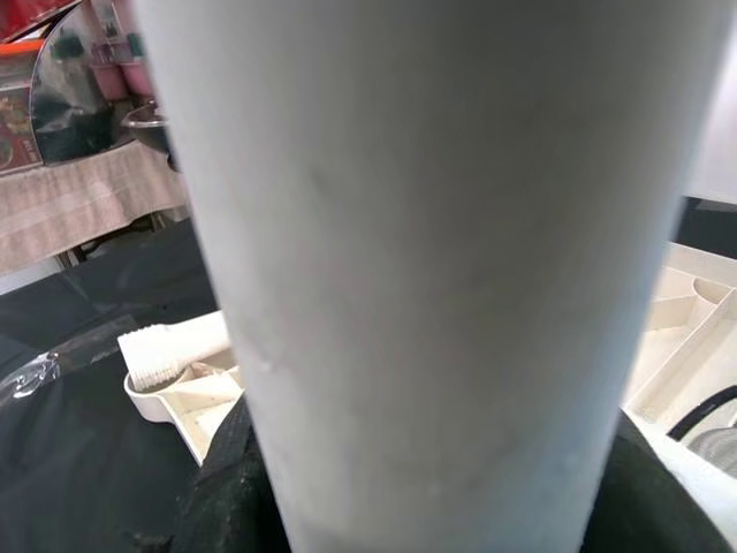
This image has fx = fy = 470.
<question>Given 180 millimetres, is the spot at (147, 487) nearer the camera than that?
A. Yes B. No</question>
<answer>B. No</answer>
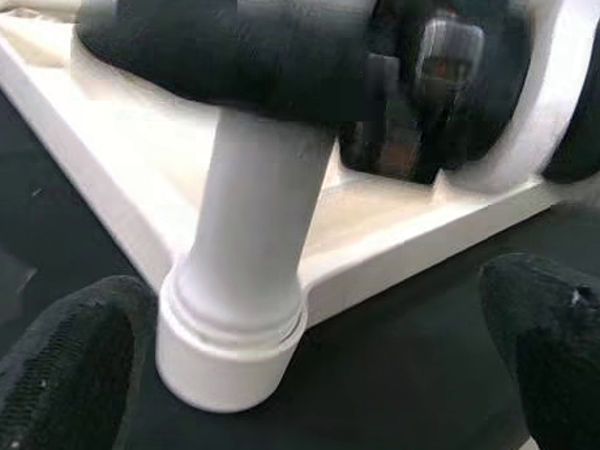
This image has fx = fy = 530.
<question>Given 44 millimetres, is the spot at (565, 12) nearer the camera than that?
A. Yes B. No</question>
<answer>B. No</answer>
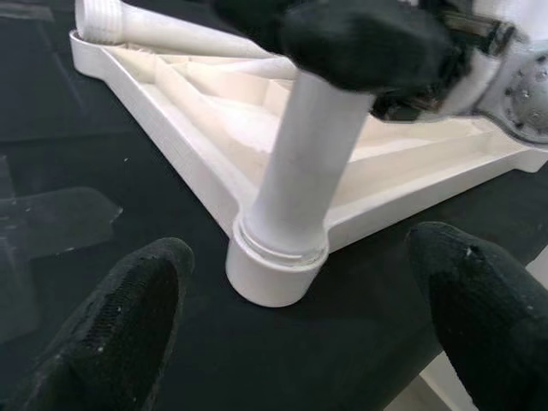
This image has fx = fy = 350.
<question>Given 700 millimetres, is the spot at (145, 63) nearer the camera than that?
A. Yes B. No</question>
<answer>A. Yes</answer>
